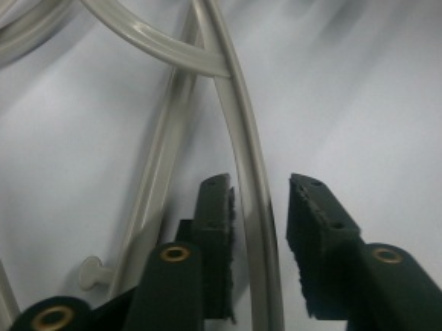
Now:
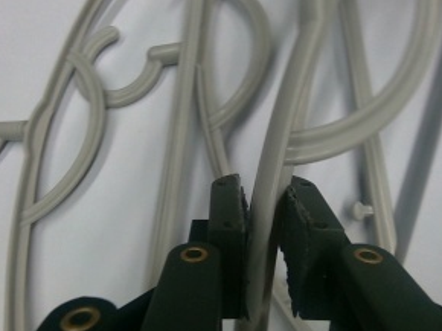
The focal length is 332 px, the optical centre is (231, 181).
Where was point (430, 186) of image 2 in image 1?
hidden
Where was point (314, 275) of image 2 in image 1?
on the gripper
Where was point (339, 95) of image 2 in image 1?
[153, 100]
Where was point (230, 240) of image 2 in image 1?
on the gripper
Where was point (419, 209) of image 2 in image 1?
hidden
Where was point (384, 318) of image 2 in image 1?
on the gripper
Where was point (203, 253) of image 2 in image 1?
on the gripper
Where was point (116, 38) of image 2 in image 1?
out of view
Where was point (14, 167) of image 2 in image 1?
out of view
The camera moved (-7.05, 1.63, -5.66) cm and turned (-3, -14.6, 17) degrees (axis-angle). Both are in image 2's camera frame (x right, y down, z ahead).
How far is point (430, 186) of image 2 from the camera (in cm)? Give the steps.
Same point in image 1: hidden, so can't triangulate
Estimated depth ≈ 17.1 cm
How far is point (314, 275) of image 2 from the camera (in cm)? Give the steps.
Same point in image 1: it moves with the camera, so can't triangulate
Estimated depth ≈ 7.7 cm
